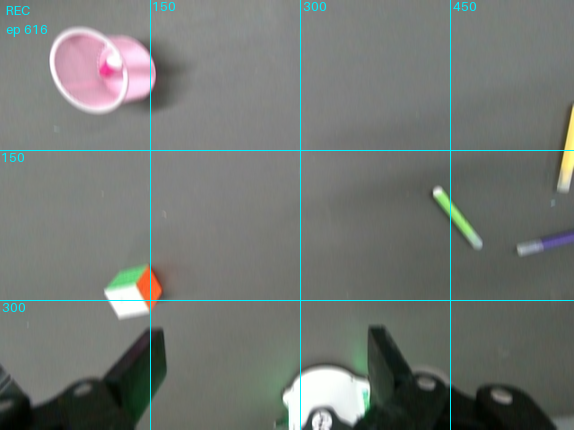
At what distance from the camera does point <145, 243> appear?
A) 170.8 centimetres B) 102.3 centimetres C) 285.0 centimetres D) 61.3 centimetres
D
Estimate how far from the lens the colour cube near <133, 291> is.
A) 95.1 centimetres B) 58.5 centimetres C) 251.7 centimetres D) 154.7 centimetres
B
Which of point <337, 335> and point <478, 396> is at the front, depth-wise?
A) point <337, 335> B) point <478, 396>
B
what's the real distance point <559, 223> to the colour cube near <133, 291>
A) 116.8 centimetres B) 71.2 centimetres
B
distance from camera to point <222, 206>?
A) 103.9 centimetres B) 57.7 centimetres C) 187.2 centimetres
B
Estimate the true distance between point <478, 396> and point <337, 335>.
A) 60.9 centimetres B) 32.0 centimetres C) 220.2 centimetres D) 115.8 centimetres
A
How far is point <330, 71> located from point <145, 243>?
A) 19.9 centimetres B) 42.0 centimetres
B
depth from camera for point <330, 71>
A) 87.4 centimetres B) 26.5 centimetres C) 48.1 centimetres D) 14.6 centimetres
C
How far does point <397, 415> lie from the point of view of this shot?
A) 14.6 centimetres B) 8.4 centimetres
B
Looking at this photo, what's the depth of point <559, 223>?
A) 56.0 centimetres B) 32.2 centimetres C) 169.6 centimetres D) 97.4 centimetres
A
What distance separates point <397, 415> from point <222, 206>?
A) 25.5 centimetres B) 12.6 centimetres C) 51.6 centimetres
C
